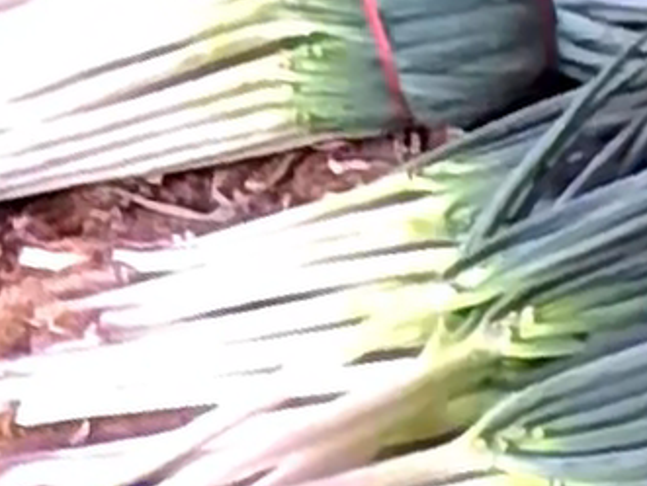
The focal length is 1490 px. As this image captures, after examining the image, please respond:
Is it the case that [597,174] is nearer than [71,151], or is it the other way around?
[597,174]

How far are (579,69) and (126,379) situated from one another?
0.576 metres

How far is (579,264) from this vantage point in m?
1.183

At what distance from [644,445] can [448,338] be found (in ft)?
0.636

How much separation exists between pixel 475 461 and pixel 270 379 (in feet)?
0.932

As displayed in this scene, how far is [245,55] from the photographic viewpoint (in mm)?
1524

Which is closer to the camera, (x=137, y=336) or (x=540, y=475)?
(x=540, y=475)

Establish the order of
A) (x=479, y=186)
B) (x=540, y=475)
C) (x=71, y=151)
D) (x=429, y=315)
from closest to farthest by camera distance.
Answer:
(x=540, y=475) → (x=429, y=315) → (x=479, y=186) → (x=71, y=151)

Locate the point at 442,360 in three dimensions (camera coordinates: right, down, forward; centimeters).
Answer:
(9.4, 9.2, 116.8)

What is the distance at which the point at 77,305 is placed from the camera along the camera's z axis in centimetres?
140.5

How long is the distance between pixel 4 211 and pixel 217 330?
0.337 m

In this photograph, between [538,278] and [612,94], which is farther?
[612,94]

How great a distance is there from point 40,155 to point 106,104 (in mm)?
88

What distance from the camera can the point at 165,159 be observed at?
1579mm

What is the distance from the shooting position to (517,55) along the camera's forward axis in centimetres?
151.5

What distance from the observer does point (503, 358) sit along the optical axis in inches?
44.85

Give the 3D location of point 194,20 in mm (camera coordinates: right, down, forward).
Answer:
(-133, -231, 1559)

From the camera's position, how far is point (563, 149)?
1.456 meters

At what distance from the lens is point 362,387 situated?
1220 millimetres

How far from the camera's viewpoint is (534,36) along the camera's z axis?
152.4 centimetres

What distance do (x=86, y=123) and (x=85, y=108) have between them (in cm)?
1.9

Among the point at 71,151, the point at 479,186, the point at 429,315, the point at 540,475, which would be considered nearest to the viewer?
the point at 540,475

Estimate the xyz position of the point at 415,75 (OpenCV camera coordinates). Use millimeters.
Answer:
(94, -173, 1528)
